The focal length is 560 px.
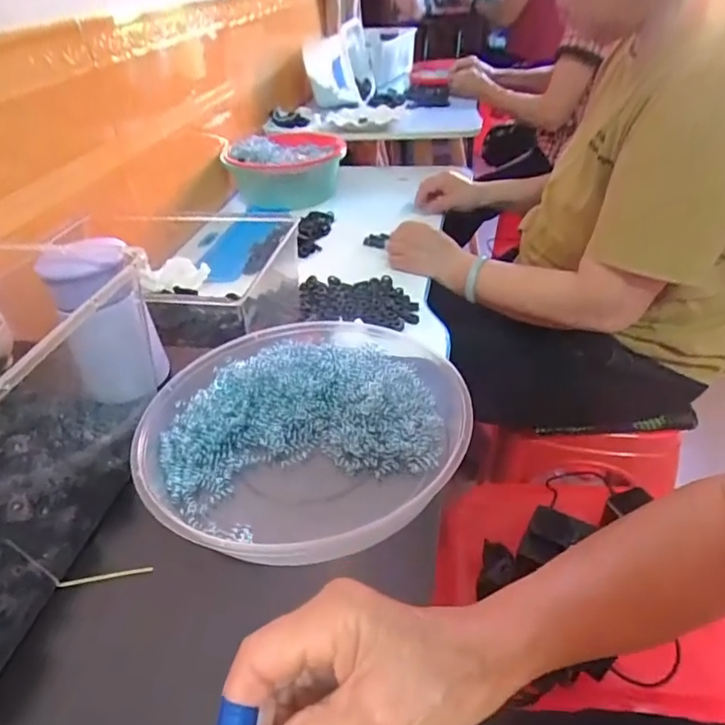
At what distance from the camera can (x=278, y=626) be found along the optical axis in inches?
9.10

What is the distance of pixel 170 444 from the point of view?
415 mm

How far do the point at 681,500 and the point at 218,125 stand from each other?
146.3cm

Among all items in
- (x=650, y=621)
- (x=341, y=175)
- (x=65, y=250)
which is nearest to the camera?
(x=650, y=621)

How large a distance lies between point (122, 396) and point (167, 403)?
0.05 metres

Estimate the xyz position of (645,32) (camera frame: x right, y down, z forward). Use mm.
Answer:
(337, -393, 666)

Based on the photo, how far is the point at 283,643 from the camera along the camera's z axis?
0.743 ft

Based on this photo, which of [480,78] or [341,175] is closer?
[341,175]

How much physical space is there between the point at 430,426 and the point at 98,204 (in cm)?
67.8

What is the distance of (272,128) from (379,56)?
0.71 meters

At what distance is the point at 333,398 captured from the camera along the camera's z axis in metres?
0.45

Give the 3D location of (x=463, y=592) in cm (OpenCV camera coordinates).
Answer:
(12.7, 29.0, 70.4)

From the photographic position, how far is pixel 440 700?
0.715 feet

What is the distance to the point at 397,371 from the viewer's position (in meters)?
0.45

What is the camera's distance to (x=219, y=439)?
1.391 ft

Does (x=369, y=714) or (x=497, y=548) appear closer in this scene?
(x=369, y=714)

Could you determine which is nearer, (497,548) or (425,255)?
(497,548)

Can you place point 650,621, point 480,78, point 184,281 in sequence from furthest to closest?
point 480,78 → point 184,281 → point 650,621

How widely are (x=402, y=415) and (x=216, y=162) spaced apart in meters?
0.91

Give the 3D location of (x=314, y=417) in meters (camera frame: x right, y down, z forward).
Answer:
(-0.037, 0.043, 0.434)

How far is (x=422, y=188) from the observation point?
39.51 inches

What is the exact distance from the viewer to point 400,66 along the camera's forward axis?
188.8 cm

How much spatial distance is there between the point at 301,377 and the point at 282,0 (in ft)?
5.08
